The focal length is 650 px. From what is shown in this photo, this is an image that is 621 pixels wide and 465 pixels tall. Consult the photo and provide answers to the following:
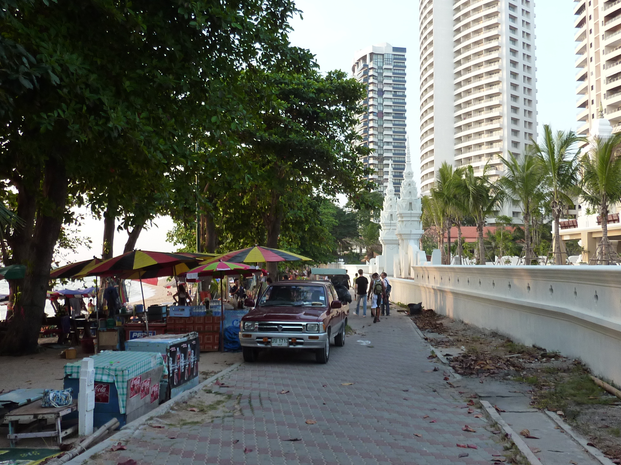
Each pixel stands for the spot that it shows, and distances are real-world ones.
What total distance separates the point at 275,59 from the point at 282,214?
1577cm

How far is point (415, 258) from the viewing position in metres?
34.4

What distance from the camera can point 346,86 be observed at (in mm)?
26925

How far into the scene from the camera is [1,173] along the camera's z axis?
1453 cm

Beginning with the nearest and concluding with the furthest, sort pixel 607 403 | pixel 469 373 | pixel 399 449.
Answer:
pixel 399 449, pixel 607 403, pixel 469 373

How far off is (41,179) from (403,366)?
9.34m

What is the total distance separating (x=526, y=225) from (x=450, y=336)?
49.8ft

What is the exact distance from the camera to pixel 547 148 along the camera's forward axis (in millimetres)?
28954

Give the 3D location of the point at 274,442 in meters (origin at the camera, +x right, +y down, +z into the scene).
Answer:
(-0.39, 2.35, 7.26)

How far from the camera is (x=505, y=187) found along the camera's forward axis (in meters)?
35.2

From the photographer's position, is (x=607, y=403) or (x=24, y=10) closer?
(x=607, y=403)

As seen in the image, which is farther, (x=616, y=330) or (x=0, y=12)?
(x=616, y=330)

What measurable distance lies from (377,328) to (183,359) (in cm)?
1300

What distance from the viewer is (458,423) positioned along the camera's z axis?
826cm

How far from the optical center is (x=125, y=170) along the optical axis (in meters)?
14.0

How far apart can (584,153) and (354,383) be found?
23.1 metres

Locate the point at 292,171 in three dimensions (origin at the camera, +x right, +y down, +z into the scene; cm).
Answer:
(-71, -245, 2590)

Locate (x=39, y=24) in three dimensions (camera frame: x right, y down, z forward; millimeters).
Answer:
(-4247, -3267, 10406)

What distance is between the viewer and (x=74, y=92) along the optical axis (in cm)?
1051

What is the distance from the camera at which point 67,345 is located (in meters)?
18.2

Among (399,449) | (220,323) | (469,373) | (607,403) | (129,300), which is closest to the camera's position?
(399,449)

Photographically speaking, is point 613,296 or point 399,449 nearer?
point 399,449

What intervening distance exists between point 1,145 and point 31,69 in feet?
15.7
